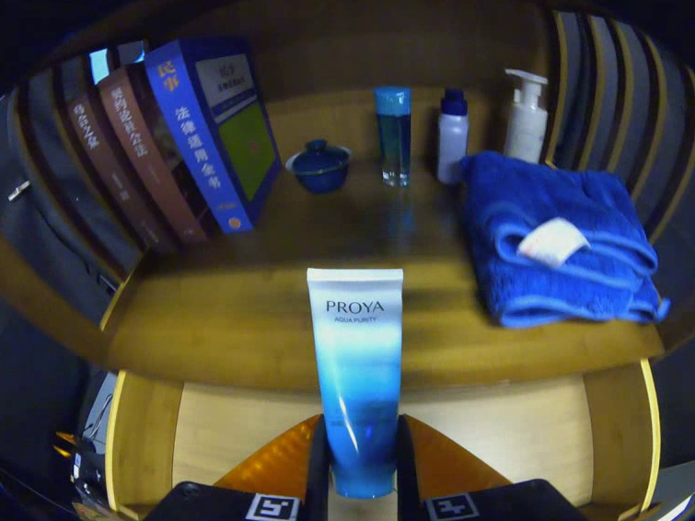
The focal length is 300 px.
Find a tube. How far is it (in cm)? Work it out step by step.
Pixel: (356, 363)
Endpoints: (319, 383), (400, 383)
Span in the image = 400 − 319 = 81 px
True span ≈ 3.2 cm
Distance = focal length × true span ÷ span in the image = 300 × 3.2 ÷ 81 = 11.9 cm
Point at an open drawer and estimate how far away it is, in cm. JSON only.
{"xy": [506, 428], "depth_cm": 26.4}
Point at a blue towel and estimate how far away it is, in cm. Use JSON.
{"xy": [556, 235], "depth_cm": 16.9}
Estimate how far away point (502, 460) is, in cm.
24.4
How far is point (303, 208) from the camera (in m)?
0.333
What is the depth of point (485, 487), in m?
0.069
